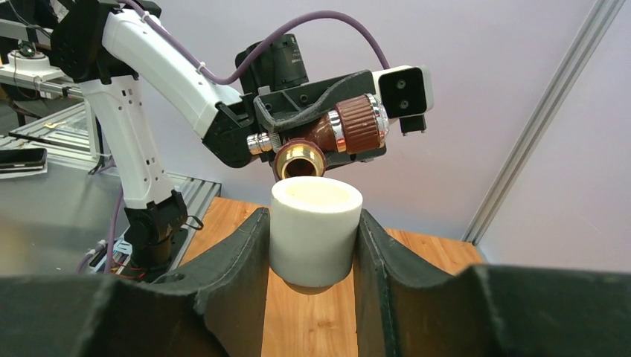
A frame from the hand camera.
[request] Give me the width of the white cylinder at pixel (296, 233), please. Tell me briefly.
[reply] roughly 0.031 m
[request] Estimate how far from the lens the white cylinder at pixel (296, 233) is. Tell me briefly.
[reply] Approximately 0.107 m.
